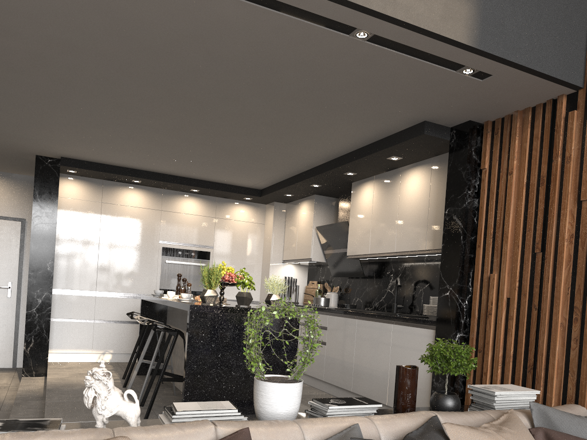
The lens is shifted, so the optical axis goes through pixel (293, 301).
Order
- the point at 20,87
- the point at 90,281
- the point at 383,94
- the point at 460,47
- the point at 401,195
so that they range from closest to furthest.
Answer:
the point at 460,47 < the point at 383,94 < the point at 20,87 < the point at 401,195 < the point at 90,281

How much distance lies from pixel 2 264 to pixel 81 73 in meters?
4.39

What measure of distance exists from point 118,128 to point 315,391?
3245 millimetres

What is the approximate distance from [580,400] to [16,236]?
6851 millimetres

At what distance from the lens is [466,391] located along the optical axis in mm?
3726

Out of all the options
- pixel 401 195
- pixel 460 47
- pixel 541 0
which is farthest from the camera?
pixel 401 195

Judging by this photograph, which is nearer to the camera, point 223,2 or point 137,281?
point 223,2

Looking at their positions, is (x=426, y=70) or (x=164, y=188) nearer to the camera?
(x=426, y=70)

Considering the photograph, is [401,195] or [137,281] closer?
[401,195]

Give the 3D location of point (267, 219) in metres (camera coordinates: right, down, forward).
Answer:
(-0.36, -1.18, 7.16)

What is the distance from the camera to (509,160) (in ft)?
11.5

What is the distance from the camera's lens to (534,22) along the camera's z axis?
9.29ft

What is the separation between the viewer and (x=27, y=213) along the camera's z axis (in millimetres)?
6895

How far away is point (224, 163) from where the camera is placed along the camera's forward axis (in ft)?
17.9

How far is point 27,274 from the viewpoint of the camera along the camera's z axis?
22.7 ft

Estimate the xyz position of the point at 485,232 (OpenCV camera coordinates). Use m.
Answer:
(1.41, -0.50, 3.68)

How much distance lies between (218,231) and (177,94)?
342cm

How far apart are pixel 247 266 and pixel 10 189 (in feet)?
11.0

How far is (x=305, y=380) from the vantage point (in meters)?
5.89

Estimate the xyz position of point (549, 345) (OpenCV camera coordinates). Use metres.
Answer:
(1.61, 0.28, 3.16)

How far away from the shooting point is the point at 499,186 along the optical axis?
3.59 meters

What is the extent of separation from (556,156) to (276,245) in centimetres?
432

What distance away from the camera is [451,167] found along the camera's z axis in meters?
3.83
